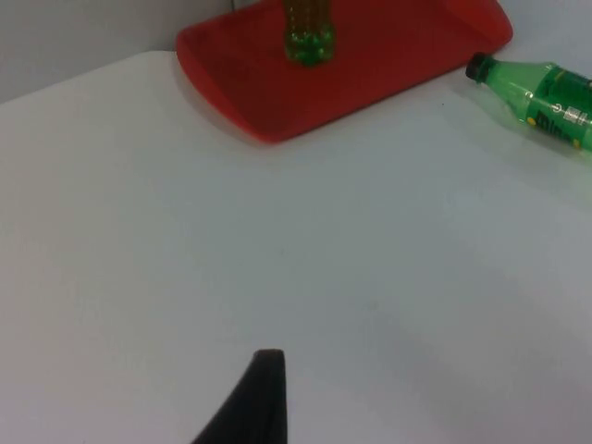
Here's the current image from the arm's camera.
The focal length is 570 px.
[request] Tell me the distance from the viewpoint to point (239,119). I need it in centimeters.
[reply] About 60.3 cm.
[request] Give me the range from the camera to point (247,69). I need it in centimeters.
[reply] About 69.1 cm.
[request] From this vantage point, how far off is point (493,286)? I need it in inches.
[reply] About 18.7 in.
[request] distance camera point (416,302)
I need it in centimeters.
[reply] About 46.9 cm.
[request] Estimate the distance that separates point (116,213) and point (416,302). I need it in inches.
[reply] About 11.8 in.
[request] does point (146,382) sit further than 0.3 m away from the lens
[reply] Yes.
